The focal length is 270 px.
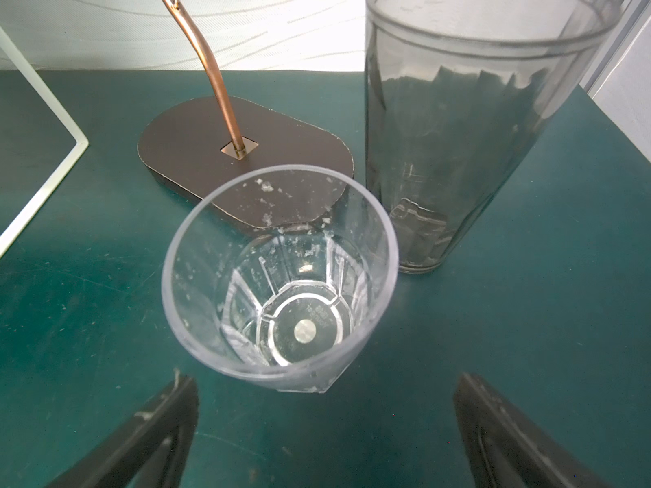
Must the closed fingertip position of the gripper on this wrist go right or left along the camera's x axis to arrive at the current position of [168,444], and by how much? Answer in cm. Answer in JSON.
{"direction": "left", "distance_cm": 4.7}

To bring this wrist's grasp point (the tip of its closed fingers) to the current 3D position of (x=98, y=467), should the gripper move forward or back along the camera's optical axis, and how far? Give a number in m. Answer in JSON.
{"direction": "back", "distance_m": 0.037}

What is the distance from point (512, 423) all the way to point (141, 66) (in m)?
0.54

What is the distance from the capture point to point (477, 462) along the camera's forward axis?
88 millimetres

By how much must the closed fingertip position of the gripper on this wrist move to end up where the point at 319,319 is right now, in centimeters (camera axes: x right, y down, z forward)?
(-0.3, -0.5, 7.4)

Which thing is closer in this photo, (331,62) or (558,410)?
(558,410)

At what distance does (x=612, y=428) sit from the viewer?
149mm

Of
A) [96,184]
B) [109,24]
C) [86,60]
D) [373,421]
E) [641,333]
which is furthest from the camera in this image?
[86,60]

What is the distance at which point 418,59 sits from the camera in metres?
0.10

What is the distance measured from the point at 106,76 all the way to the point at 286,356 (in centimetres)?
47.5

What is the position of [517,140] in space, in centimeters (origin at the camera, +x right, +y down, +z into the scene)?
(7.6, -3.9, 10.9)

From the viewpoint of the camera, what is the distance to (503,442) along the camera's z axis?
74 mm

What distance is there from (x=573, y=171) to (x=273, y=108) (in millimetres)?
322

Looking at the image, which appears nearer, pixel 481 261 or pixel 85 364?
pixel 85 364

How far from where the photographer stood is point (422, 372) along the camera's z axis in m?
0.17

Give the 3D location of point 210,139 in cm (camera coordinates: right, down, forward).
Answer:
(-11.1, -9.4, 26.0)

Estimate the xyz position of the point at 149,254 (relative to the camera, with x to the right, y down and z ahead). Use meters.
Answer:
(-0.140, 0.008, 0.215)

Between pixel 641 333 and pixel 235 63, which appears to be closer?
pixel 641 333

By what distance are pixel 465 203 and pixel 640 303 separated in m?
0.16

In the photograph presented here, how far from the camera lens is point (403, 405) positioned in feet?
0.51

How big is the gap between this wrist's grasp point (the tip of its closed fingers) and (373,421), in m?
0.07

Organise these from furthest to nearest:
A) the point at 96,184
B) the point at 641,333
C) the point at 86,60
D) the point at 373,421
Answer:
1. the point at 86,60
2. the point at 96,184
3. the point at 641,333
4. the point at 373,421

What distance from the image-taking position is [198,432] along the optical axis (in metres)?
0.15

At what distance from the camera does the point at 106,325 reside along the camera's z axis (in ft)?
0.60

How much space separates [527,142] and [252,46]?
383 millimetres

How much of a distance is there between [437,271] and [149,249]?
8.84 inches

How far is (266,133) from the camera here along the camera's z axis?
0.865 ft
